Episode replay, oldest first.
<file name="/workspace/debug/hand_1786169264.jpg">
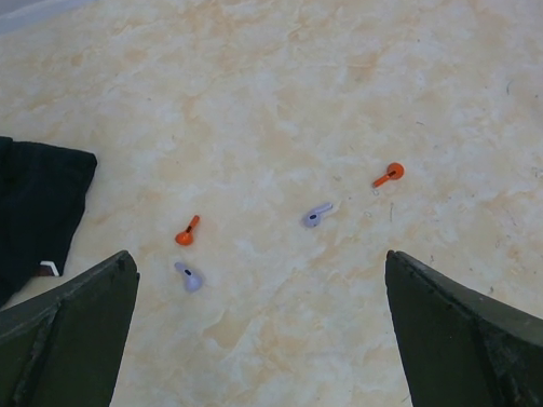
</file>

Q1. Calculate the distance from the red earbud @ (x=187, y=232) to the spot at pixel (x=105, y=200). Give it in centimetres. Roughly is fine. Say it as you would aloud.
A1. Ten centimetres.

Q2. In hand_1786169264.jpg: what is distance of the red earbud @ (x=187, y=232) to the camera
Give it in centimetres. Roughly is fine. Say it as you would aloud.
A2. Thirty-nine centimetres.

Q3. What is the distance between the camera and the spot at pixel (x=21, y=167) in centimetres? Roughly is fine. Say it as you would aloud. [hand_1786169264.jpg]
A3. Forty-one centimetres.

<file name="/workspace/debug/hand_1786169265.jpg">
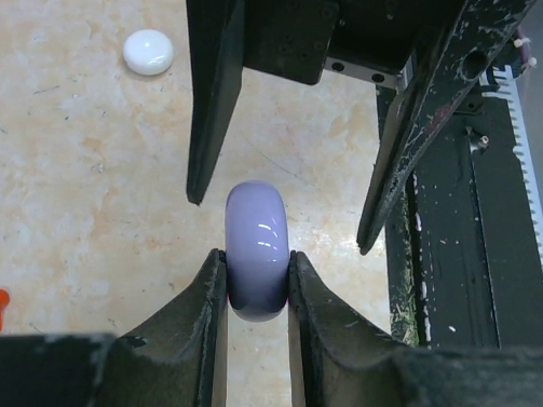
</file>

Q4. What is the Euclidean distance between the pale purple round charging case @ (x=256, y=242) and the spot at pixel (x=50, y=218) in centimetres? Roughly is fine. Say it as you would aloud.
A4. Twenty-nine centimetres.

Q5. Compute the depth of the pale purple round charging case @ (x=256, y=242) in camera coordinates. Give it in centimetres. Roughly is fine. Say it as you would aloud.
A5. Thirteen centimetres.

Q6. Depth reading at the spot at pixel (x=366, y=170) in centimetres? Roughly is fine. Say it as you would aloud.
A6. Forty-one centimetres.

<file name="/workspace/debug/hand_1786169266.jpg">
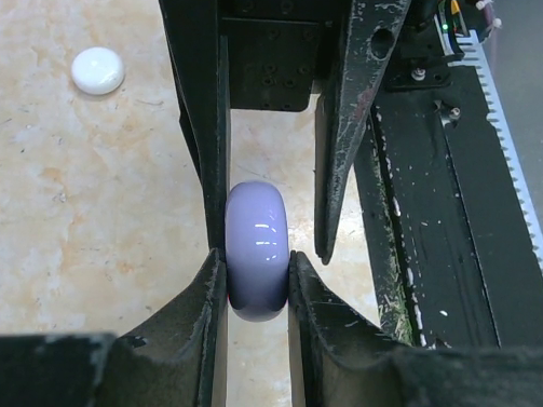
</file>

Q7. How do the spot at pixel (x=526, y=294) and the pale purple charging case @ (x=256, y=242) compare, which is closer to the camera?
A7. The pale purple charging case @ (x=256, y=242).

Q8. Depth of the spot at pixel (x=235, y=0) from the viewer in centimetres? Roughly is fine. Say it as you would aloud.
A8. Fifteen centimetres.

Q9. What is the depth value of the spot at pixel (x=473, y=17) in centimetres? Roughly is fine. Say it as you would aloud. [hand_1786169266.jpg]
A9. Forty-seven centimetres.

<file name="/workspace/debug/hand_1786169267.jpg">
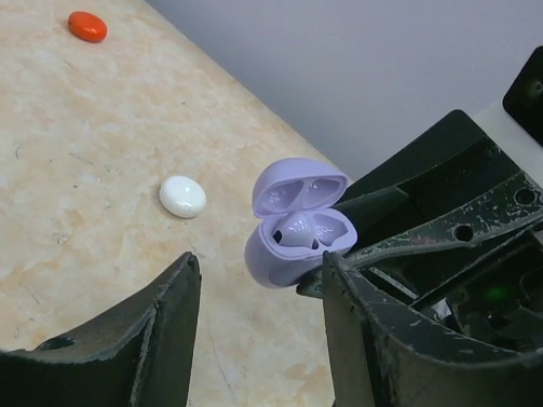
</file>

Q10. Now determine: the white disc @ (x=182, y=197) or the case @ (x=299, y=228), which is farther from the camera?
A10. The white disc.

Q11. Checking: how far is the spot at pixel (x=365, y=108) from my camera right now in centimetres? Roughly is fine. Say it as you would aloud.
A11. Seventy centimetres.

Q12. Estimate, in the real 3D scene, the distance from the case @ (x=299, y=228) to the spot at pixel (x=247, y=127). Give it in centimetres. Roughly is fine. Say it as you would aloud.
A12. Forty-eight centimetres.

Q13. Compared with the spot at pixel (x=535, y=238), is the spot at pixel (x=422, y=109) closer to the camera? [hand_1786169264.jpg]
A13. Nope.

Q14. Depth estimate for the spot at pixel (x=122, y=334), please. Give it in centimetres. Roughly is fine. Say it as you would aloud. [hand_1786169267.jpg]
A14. Eight centimetres.

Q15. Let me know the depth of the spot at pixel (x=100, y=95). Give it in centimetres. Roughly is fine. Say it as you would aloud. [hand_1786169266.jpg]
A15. Forty-one centimetres.

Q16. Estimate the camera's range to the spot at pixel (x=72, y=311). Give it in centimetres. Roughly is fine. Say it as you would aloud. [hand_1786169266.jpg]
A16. Thirty-three centimetres.

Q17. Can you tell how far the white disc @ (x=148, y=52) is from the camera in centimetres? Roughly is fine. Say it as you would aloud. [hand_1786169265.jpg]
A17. Forty-one centimetres.

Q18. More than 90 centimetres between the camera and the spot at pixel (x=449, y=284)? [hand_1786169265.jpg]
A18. Nope.

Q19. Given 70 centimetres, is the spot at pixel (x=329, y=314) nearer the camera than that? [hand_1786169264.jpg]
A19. Yep.

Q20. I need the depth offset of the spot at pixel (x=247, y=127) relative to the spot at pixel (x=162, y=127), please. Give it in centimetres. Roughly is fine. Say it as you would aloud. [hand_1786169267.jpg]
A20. Eleven centimetres.

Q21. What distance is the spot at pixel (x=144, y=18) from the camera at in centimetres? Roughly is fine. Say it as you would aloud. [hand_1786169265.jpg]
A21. Forty-five centimetres.

